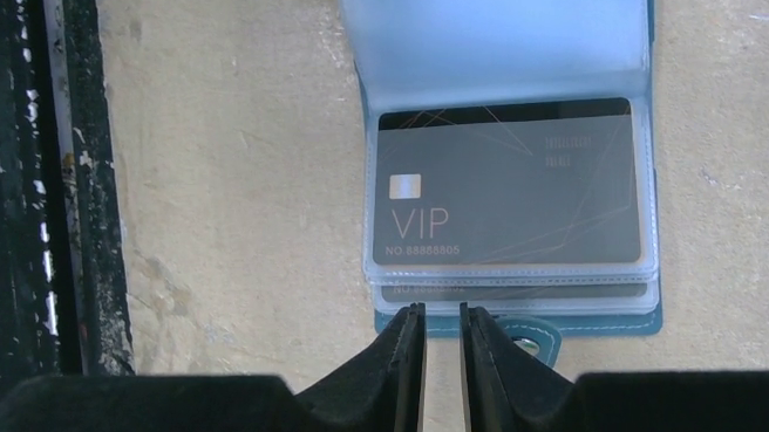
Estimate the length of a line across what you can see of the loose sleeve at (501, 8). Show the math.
Physical span ≈ 9.9 cm
Edges: (342, 17), (645, 1)
Apparent span = √((645 - 342)² + (17 - 1)²) = 303 px
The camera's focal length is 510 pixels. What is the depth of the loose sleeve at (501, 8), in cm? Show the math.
Depth = focal length · physical span / apparent span = 510 · 9.9 / 303 = 16.7 cm
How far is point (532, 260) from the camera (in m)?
0.169
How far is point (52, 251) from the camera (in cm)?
22.5
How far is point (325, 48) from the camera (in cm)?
19.9
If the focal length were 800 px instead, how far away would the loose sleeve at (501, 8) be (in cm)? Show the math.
Depth = focal length · physical span / apparent span = 800 · 9.9 / 303 = 26.1 cm
